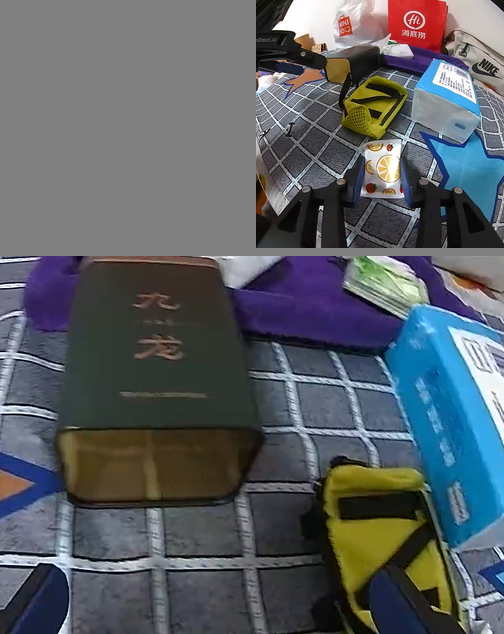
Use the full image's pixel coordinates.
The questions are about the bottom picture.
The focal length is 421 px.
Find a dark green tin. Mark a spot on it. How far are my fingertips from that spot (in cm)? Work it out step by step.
Where the fingertips would meet: pixel (219, 565), depth ≈ 13.1 cm
Dark green tin: pixel (155, 377), depth ≈ 15.6 cm
Forward = object depth - fingertip depth = 15.6 - 13.1 = 2.5 cm
Right of the fingertips ≈ -2.4 cm
Down from the fingertips ≈ -6.4 cm
Straight-line distance = √(forward² + right² + down²) = √(2.5² + (-2.4)² + (-6.4)²) = 7.3 cm
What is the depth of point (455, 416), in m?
0.214
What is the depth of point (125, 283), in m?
0.186
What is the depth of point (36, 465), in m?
0.188
